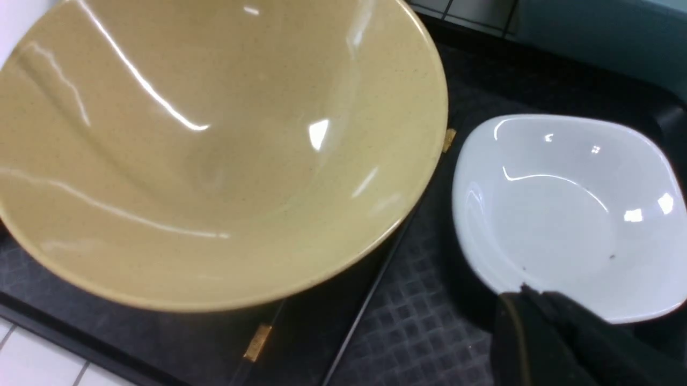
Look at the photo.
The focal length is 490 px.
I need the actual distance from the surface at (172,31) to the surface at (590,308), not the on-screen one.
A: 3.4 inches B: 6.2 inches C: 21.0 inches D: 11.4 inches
D: 11.4 inches
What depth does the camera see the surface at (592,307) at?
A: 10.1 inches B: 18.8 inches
A: 10.1 inches
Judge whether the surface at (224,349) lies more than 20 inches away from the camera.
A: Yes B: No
B: No
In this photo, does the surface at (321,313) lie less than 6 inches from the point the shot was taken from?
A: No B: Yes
A: No
